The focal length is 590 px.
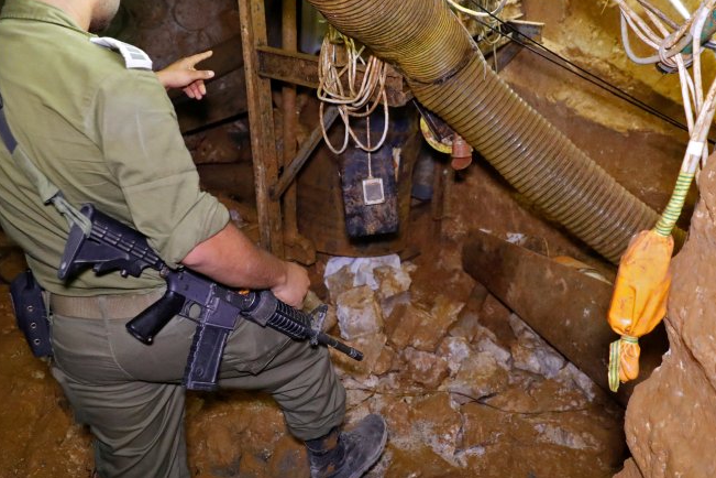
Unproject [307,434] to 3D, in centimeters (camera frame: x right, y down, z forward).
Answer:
(-23, 91, 288)

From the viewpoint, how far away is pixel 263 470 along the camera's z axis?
3.39 meters

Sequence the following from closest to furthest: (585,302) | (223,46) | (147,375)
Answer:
(147,375) < (585,302) < (223,46)

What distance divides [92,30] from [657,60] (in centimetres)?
190

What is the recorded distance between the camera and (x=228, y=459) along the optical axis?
11.2 ft

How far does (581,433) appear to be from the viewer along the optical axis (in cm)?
356

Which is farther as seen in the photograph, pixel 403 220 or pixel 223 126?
pixel 223 126

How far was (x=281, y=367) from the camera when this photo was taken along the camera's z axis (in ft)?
8.58

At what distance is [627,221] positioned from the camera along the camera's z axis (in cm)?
317

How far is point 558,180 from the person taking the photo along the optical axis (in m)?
3.13

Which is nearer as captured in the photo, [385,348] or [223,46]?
[385,348]

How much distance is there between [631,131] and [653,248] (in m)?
3.12

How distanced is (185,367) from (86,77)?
1127 mm

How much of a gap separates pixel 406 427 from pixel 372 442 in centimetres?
42

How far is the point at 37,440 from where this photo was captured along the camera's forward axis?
11.0 feet

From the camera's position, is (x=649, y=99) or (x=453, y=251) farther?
(x=453, y=251)

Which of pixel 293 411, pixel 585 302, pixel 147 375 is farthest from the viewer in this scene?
pixel 585 302

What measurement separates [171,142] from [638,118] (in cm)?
328

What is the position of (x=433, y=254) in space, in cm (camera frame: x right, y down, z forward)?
(62, 12, 476)

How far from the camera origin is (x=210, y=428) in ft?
11.4

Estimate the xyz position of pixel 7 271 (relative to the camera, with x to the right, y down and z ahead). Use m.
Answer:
(-2.48, 0.22, 4.32)

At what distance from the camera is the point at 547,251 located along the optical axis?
4.24m

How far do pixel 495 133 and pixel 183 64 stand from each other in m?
1.58
